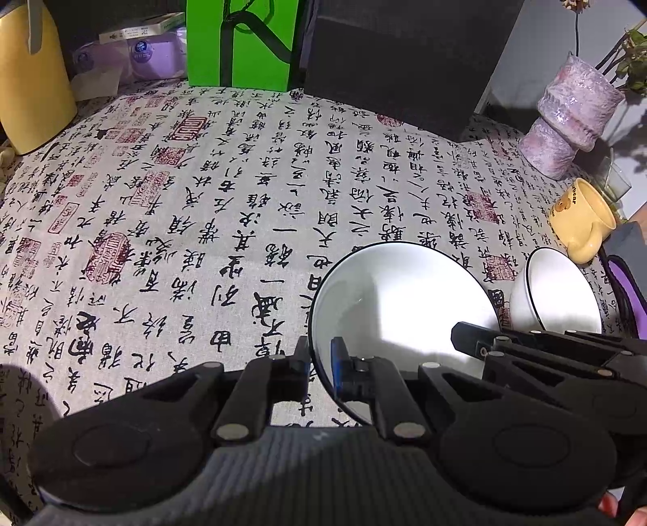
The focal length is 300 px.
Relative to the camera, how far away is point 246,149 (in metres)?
0.33

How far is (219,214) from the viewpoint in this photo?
269 mm

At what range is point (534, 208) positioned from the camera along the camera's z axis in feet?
1.21

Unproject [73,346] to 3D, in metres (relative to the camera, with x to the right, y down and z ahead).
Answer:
(-0.203, 0.063, 0.178)

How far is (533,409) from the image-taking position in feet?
0.19

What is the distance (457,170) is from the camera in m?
0.37

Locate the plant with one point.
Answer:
(631, 57)

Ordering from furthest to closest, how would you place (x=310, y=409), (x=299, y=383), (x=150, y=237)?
(x=150, y=237) > (x=310, y=409) > (x=299, y=383)

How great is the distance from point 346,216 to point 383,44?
26.6 centimetres

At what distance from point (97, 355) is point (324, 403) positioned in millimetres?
179

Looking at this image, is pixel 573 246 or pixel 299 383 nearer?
pixel 299 383

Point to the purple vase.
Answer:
[570,117]

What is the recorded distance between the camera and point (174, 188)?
0.28 m

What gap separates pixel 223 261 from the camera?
241 mm

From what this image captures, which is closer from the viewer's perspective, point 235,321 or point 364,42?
point 235,321

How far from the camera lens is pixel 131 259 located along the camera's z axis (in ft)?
0.75

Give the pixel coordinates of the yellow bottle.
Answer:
(28, 77)

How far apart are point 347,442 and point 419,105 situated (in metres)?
0.45

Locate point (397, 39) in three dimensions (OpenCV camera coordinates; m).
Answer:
(0.102, -0.311, 0.312)

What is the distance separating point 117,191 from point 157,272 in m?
0.13

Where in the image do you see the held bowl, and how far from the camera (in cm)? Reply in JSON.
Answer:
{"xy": [400, 300], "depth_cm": 20.0}
